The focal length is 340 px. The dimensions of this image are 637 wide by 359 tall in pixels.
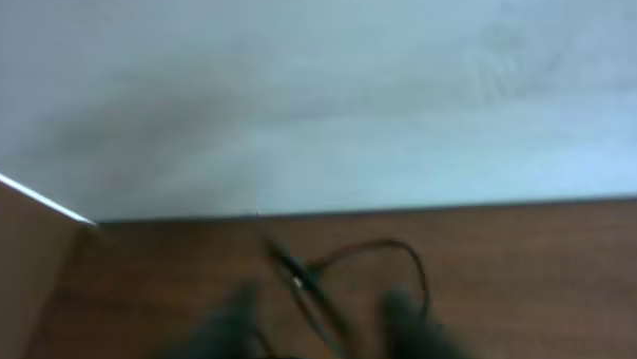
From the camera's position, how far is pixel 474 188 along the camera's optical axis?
272 millimetres

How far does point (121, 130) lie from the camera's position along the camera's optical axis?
24.5 cm

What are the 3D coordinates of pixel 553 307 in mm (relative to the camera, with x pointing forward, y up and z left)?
(233, -89, -163)

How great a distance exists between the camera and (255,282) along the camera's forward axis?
301mm

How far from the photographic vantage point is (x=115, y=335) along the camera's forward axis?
0.308m

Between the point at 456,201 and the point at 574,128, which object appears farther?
the point at 456,201

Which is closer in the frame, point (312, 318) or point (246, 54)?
point (246, 54)

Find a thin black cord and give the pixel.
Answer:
[294,271]

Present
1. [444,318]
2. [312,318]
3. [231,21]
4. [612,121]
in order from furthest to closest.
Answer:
[312,318], [444,318], [612,121], [231,21]

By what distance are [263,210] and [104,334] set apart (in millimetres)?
179

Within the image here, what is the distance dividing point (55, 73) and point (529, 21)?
260 mm

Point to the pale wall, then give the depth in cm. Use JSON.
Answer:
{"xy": [324, 92], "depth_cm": 20.1}

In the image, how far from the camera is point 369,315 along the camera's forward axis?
262 millimetres

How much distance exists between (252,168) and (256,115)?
0.062 m

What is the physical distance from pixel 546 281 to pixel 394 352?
8.70 inches

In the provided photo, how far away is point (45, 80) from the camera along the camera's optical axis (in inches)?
8.30

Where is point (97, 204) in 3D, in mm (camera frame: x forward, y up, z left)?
(349, -25, 224)

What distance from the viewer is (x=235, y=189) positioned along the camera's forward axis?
0.302 meters

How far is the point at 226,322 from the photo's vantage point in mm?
68
